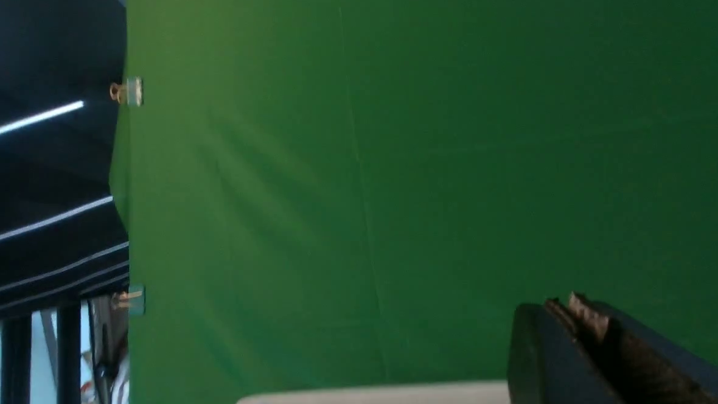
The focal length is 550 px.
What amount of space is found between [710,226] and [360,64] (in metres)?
0.411

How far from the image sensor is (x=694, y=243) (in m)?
0.575

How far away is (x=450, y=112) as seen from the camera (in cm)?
62.2

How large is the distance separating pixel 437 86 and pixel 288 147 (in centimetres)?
18.8

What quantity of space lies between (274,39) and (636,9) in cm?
40.4

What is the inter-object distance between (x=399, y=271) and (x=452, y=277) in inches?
2.33

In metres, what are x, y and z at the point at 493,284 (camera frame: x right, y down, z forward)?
(0.148, 0.090, 0.604)

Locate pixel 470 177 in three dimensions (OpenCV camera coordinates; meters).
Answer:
(0.124, -0.027, 0.614)

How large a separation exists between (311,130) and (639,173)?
361 millimetres

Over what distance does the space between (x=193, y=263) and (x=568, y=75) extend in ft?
1.576

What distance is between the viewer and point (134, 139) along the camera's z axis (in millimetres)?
679

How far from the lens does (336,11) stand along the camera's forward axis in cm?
64.8

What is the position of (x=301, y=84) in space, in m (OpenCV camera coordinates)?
(-0.068, -0.139, 0.651)

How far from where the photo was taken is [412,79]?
63.1 cm

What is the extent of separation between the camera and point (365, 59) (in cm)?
64.1

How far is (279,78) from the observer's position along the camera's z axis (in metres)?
0.655

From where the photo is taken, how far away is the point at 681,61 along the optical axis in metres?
0.586

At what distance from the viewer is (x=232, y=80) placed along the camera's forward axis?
662 millimetres
